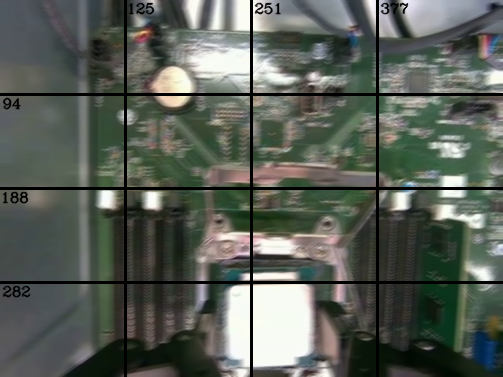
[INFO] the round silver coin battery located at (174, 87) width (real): 22mm
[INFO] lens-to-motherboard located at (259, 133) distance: 158mm
